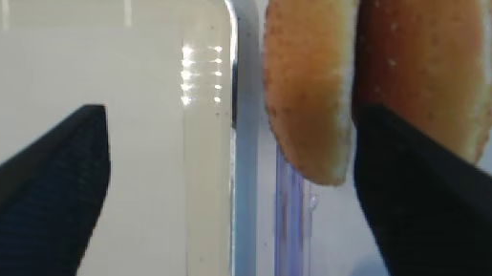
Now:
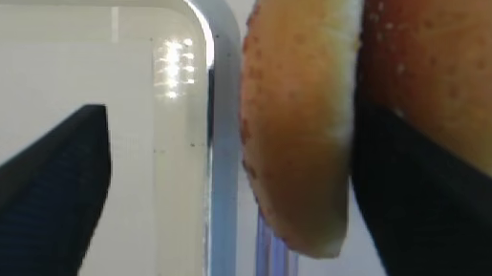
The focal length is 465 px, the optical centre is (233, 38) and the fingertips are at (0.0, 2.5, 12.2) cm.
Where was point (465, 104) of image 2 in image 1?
[444, 50]
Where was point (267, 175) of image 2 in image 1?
[285, 110]
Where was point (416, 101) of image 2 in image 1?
[405, 51]
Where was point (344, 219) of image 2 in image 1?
[348, 146]
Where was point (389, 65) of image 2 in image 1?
[384, 24]
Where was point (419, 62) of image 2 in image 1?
[408, 20]
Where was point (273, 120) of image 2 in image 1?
[290, 65]
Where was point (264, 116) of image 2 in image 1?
[283, 63]
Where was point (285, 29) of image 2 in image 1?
out of view
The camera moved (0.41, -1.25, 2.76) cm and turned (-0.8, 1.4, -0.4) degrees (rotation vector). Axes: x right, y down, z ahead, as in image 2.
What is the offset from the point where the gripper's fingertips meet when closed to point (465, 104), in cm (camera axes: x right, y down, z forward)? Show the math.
In image 1: (444, 50)
Lens distortion: small
Corrected for the turn = (444, 50) rotated by (0.8, -1.4, 0.4) degrees = (430, 45)
Shift in y = 45 - 104 = -59 px
Pixels from centre = 45 - 38 = 7 px
Depth = (focal length * move down - pixels from centre * move ahead) / shift = (465 * (-1.25) - 7 * 2.76) / (-59) = (-581.25 - 19.32) / (-59) = -600.57 / (-59) = 10.2 cm
Right of the camera = (x - centre x) * depth / focal length = (465 - 233) * 10.2 / 465 = 5.1 cm
Down from the camera = (y - centre y) * depth / focal length = (104 - 38) * 10.2 / 465 = 1.4 cm
Offset = (right, down, depth) - fingertips = (5.1, 1.4, 10.2) - (0.0, 2.5, 12.2) = (5.1, -1.1, -2.0) cm
If I closed now, would that point be between the fingertips? no
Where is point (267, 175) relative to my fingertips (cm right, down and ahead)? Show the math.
In image 1: (285, 110)
Lens distortion: small
Corrected for the turn = (285, 110) rotated by (0.8, -1.4, 0.4) degrees = (273, 104)
Shift in y = 104 - 175 = -71 px
Pixels from centre = 104 - 38 = 66 px
Depth = (focal length * move down - pixels from centre * move ahead) / shift = (465 * (-1.25) - 66 * 2.76) / (-71) = (-581.25 - 182.16) / (-71) = -763.41 / (-71) = 10.8 cm
Right of the camera = (x - centre x) * depth / focal length = (267 - 233) * 10.8 / 465 = 0.8 cm
Down from the camera = (y - centre y) * depth / focal length = (175 - 38) * 10.8 / 465 = 3.2 cm
Offset = (right, down, depth) - fingertips = (0.8, 3.2, 10.8) - (0.0, 2.5, 12.2) = (0.8, 0.7, -1.4) cm
If I closed now, would that point be between the fingertips? yes
